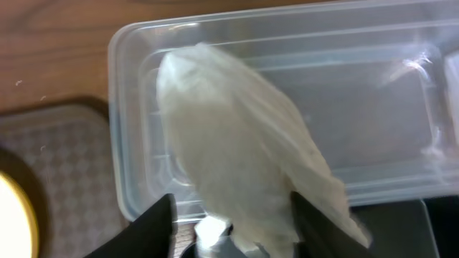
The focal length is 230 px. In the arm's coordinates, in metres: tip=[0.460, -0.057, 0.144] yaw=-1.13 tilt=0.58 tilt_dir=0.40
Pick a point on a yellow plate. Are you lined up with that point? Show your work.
Yellow plate: at (18, 219)
Where the gripper would land: (224, 182)
Offset right in the picture ~ -0.204 m
Offset up in the picture ~ -0.037 m
Picture right, in the arm's axes = (cos(yaw), sin(yaw)) = (cos(-1.13), sin(-1.13)) = (0.427, -0.904)
Picture up, in the arm's axes = (-sin(yaw), cos(yaw)) = (0.904, 0.427)
Move = offset right * picture right + offset up * picture up = -0.204 * (0.427, -0.904) + (-0.037) * (0.904, 0.427) = (-0.121, 0.169) m
Target = tip + move = (0.460, -0.057) + (-0.121, 0.169) = (0.339, 0.112) m
Length of the move = sqrt((-0.121)**2 + 0.169**2) = 0.208 m
Lined up (within 0.02 m)? 0.208 >= 0.02, so no
